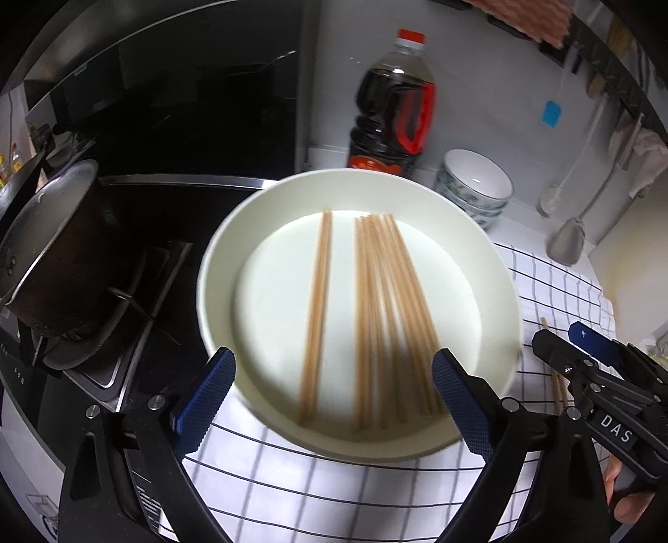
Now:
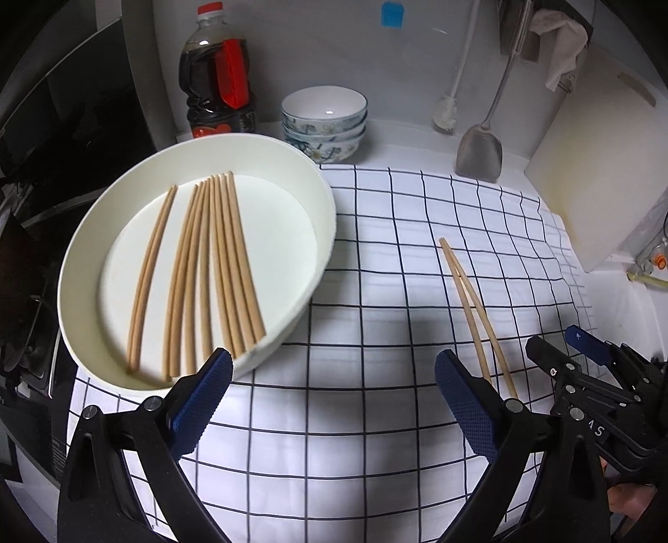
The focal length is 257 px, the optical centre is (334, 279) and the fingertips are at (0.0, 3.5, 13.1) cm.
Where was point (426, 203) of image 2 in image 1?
[534, 284]
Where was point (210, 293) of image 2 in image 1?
[398, 337]
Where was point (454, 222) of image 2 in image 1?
[549, 303]
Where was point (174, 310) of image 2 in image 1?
[364, 346]
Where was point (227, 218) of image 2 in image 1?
[404, 265]
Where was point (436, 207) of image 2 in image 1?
[540, 288]
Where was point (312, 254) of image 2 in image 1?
[476, 322]
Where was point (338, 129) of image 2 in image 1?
[492, 206]
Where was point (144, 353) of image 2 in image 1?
[321, 391]
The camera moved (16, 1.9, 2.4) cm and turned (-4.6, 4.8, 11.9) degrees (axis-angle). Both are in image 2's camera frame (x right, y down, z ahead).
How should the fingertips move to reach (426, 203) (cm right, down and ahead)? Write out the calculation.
Match in image 1: (534, 284)
Lens distortion: too large to triangulate
Depth by eye ≈ 31.5 cm
Right of the camera ≈ 12.2 cm
Down from the camera ≈ -10.1 cm
From the fingertips = (right, down, depth) - fingertips = (12.2, -10.1, 31.5) - (0.0, 3.5, 13.1) = (12.2, -13.6, 18.4) cm
Would the fingertips close on that exact spot? no
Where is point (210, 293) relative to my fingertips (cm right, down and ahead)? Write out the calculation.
Match in image 1: (398, 337)
Lens distortion: too large to triangulate
Depth by eye ≈ 21.0 cm
Right of the camera ≈ -11.1 cm
Down from the camera ≈ 1.2 cm
From the fingertips = (right, down, depth) - fingertips = (-11.1, 1.2, 21.0) - (0.0, 3.5, 13.1) = (-11.1, -2.3, 7.9) cm
Would the fingertips close on that exact spot? no
